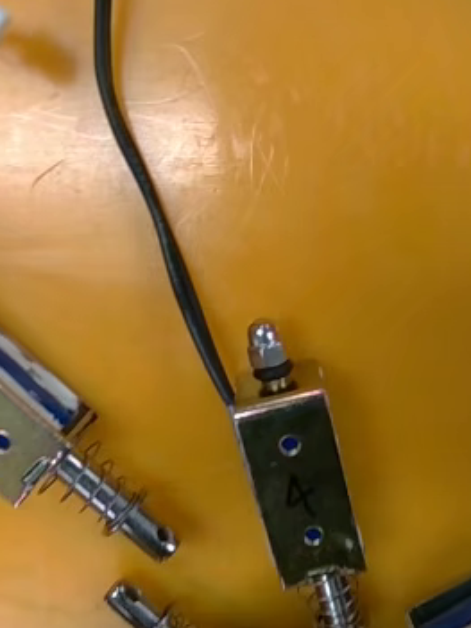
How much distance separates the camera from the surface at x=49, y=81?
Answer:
10.9 cm.
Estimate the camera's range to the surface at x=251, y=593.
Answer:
11.8 cm.
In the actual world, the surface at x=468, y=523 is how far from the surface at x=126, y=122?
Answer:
8.4 cm.
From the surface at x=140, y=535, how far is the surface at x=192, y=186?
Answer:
5.4 cm.
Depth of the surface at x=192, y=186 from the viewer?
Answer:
11.0 cm.
